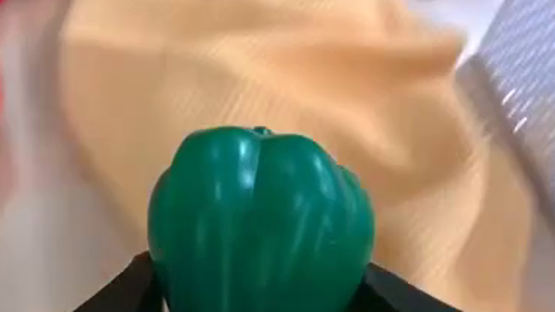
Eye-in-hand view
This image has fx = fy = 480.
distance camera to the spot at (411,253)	0.162 m
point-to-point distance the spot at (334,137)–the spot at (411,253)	0.060 m
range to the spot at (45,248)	0.184 m
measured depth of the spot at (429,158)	0.203 m
